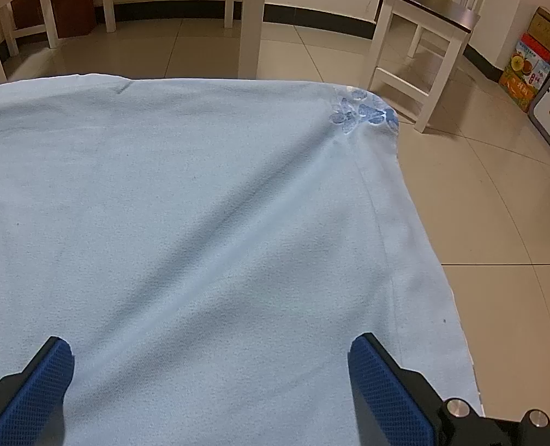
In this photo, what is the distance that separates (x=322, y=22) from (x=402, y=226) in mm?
1843

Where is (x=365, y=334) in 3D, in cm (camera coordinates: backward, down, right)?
(-11.1, 3.8, 3.3)

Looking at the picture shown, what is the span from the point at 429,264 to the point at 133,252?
13.3 centimetres

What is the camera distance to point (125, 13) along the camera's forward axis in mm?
1389

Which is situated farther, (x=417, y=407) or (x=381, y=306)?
(x=381, y=306)

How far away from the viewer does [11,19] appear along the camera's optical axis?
3.545 ft

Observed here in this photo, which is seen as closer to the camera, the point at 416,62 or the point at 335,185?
the point at 335,185

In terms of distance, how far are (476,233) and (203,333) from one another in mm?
1024

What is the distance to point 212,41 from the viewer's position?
1.345 metres

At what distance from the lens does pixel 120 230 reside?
0.137m

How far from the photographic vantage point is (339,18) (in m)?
1.604

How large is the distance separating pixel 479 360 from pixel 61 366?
859 mm

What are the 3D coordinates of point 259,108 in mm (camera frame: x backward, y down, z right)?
(-194, -68, -7)

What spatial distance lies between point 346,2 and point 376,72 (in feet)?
2.506

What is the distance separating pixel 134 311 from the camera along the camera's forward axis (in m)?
0.116

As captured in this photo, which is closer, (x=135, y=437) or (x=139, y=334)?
(x=135, y=437)

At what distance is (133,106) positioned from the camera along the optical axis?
0.178 metres

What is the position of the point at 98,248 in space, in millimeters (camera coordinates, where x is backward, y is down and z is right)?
(-130, 11, -75)

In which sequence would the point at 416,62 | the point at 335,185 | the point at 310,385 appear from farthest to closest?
the point at 416,62 > the point at 335,185 > the point at 310,385

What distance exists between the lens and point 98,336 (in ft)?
0.352

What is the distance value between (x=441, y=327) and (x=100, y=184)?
0.564 ft

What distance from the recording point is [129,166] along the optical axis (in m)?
0.159

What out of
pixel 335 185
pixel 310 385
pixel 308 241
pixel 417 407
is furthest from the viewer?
pixel 335 185
